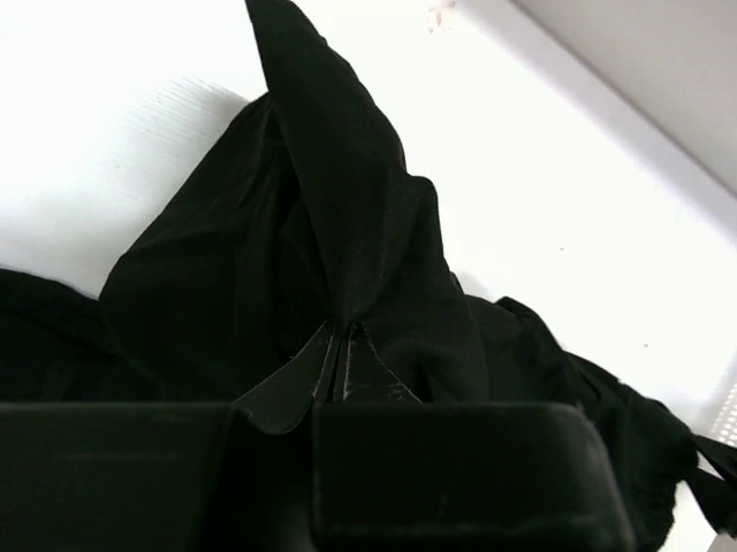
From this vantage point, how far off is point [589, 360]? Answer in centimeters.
52.2
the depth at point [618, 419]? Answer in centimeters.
50.1
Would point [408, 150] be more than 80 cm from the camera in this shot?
No.
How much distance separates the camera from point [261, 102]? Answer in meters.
0.286
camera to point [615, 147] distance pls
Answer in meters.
0.479
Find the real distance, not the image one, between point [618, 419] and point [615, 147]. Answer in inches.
11.8
